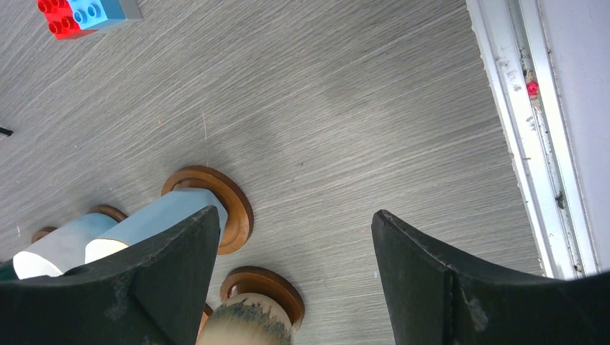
The brown coaster located at [250, 279] sits 24.5 cm from the gripper's fingertips.
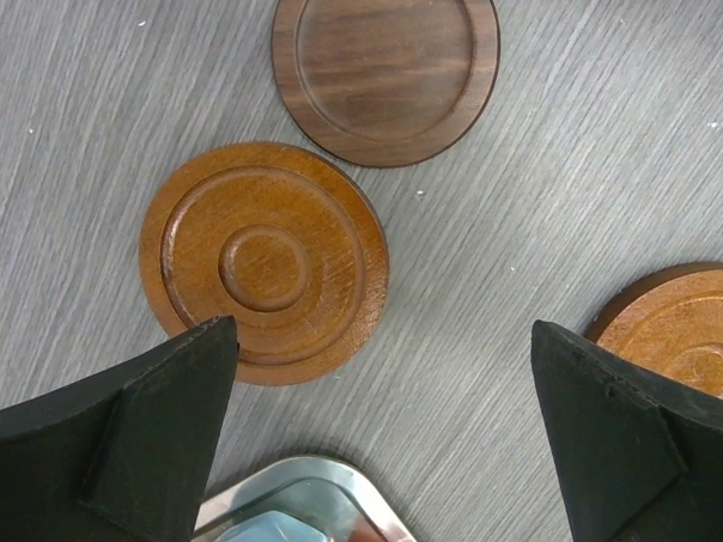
The back brown coaster located at [706, 323] sits 15.8 cm from the gripper's fingertips.
